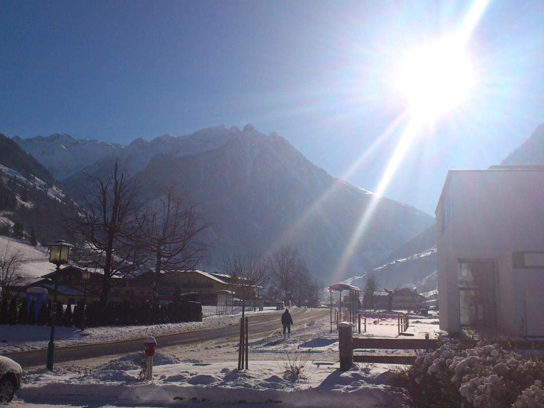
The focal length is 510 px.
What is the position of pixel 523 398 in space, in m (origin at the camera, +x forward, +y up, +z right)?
(5.53, -2.10, 2.72)

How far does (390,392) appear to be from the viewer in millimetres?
9356

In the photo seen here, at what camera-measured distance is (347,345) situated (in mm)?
11871

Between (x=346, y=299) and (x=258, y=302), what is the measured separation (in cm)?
2445

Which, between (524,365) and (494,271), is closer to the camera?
(524,365)

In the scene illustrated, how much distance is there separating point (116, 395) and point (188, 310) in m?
29.5

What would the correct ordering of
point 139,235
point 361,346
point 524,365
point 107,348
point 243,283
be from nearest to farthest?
1. point 524,365
2. point 361,346
3. point 107,348
4. point 139,235
5. point 243,283

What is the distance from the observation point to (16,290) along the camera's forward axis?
49.2m

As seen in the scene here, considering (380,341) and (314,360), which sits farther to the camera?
(314,360)

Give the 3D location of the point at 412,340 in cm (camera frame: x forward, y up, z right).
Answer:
(1325, -353, 364)

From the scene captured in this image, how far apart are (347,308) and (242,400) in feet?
142

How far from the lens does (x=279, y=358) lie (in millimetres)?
17250

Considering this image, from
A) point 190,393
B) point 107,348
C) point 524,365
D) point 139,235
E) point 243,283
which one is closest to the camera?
point 524,365

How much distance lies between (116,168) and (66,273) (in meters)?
25.6

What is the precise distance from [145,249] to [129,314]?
4609mm

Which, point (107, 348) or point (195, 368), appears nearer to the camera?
point (195, 368)

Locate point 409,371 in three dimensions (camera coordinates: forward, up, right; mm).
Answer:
(9138, -3004, 2466)

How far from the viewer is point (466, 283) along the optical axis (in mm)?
28290

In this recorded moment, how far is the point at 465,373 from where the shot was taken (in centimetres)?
701

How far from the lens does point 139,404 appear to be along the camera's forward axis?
9666 millimetres

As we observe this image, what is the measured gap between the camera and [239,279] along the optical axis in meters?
60.5

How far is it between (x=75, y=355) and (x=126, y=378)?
9.37 metres

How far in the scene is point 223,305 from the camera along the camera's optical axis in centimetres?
6245
